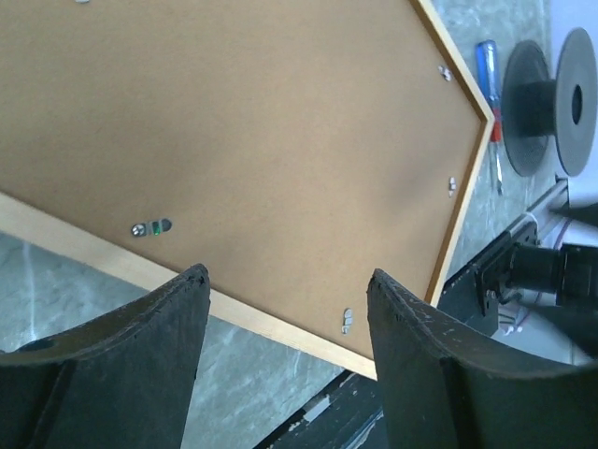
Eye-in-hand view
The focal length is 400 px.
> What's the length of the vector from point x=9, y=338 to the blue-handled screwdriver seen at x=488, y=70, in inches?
~20.7 in.
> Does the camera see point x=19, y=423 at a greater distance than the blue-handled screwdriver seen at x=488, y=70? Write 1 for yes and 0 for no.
0
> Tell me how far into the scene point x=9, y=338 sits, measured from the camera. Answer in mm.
~196 mm.
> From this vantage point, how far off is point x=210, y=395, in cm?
~27.3 cm.
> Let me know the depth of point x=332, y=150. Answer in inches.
~13.0 in.
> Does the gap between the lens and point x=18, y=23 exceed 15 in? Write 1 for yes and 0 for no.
0
